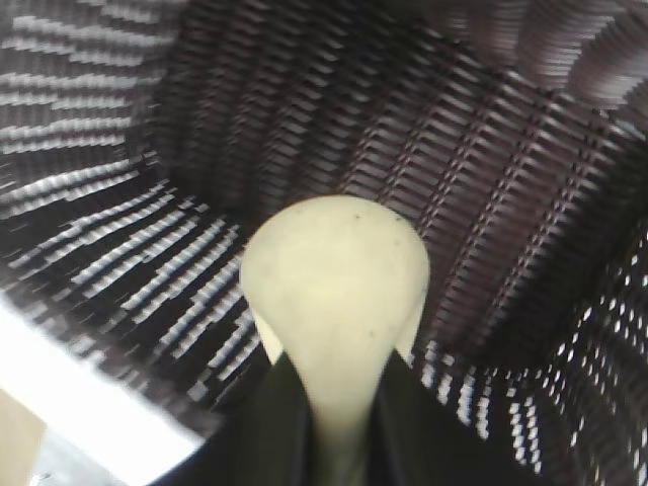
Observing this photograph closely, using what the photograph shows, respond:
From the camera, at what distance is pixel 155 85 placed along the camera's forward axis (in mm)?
221

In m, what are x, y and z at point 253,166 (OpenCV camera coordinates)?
(-0.031, -0.028, 0.220)

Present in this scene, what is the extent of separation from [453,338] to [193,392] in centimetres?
10.6

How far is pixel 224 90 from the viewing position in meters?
0.216

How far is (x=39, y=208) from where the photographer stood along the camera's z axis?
0.695 feet

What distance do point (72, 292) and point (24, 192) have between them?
0.150 ft

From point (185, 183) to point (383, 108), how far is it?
0.092 meters

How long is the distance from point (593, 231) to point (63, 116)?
0.697 ft

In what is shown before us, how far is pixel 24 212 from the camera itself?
207mm

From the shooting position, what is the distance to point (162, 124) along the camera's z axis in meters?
0.225

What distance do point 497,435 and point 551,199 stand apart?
0.336 ft

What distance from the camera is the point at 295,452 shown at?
0.231ft

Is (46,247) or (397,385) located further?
(46,247)

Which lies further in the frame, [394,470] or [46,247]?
[46,247]

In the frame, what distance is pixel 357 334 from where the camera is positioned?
0.355 feet

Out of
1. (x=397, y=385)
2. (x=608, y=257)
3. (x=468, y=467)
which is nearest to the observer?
(x=468, y=467)

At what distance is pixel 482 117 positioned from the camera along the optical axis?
0.197m

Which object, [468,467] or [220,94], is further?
[220,94]

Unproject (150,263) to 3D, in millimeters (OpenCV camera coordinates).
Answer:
(-75, 14, 221)

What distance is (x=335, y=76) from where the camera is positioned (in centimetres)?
20.5

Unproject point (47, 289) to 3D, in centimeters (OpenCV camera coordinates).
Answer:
(-10.5, 2.2, 19.7)

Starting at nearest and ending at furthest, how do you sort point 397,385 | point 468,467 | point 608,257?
point 468,467 < point 397,385 < point 608,257

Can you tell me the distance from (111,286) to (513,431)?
17.7cm
